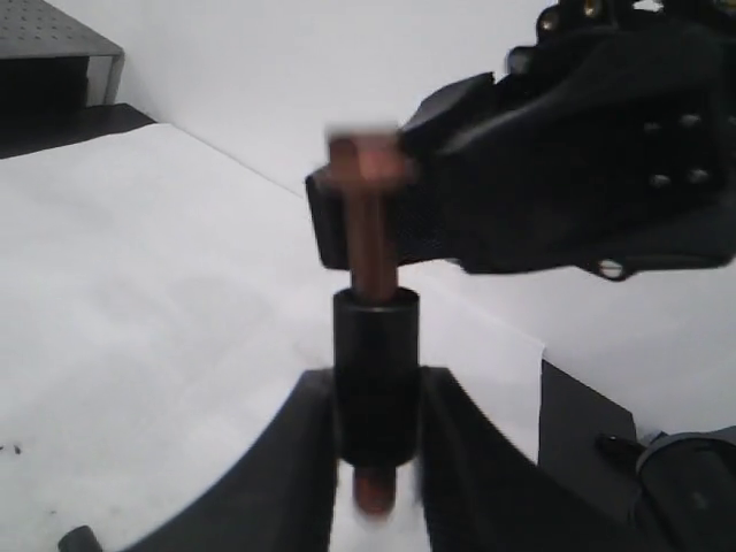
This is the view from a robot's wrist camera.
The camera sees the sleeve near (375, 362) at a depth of 106 millimetres.
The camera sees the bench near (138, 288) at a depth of 500 millimetres.
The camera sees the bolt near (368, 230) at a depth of 107 millimetres.
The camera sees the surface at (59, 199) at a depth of 551 millimetres.
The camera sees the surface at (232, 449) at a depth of 407 millimetres.
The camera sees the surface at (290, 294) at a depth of 585 millimetres.
